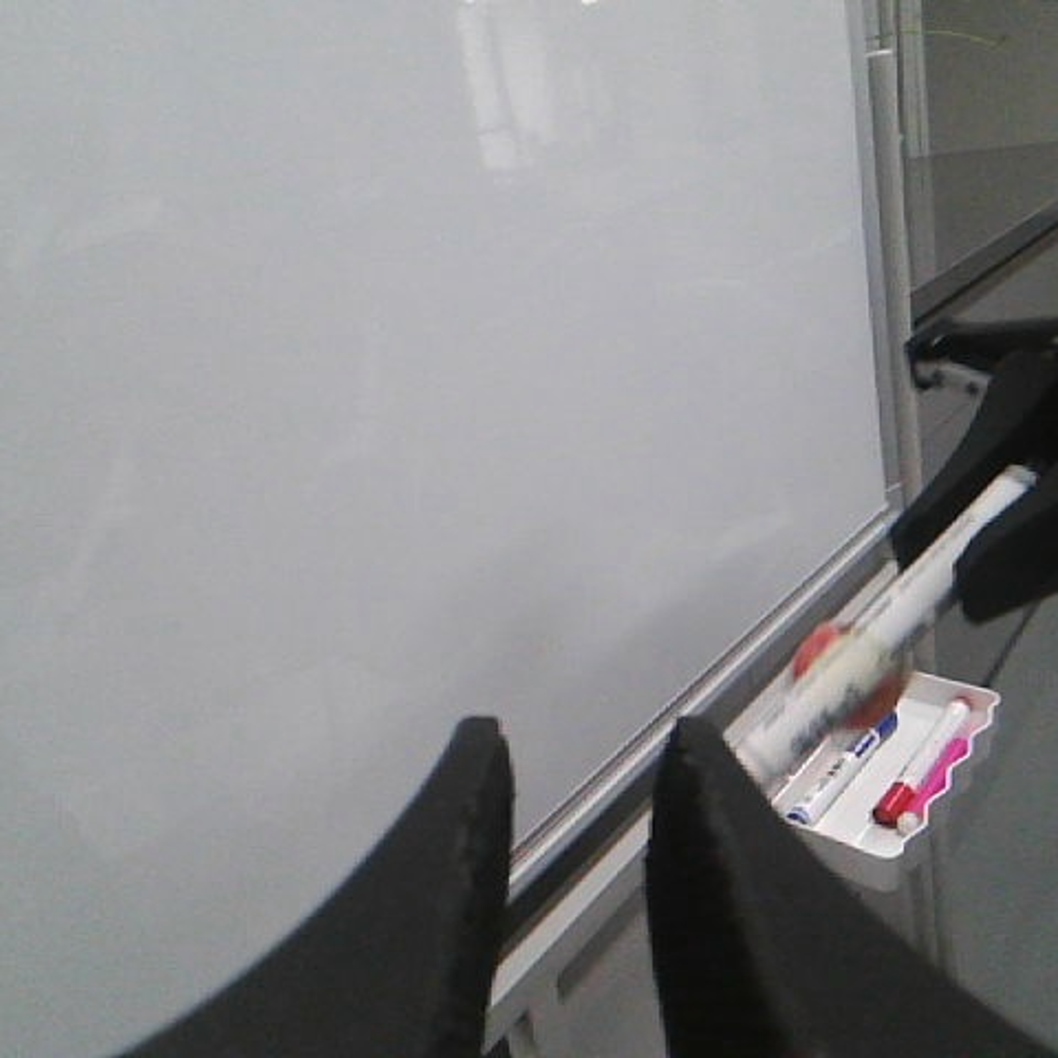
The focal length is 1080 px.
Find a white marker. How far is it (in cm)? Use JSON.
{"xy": [854, 666], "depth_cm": 26.3}
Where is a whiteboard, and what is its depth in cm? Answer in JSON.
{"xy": [373, 373], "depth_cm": 38.7}
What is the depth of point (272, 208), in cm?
35.0
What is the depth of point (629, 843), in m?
0.540
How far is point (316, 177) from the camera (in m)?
0.363
